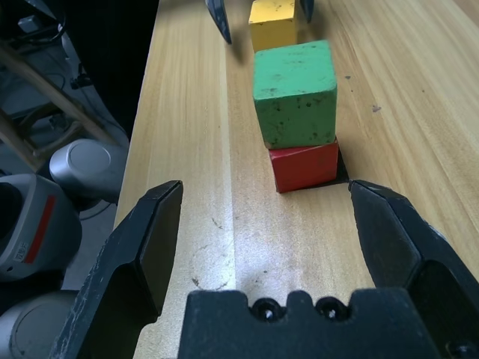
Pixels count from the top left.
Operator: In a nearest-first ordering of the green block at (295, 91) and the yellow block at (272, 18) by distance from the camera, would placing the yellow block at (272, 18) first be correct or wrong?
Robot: Wrong
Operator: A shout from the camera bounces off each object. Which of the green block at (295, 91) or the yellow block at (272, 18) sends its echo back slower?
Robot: The yellow block
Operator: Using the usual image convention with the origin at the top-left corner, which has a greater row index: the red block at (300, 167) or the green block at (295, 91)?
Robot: The red block
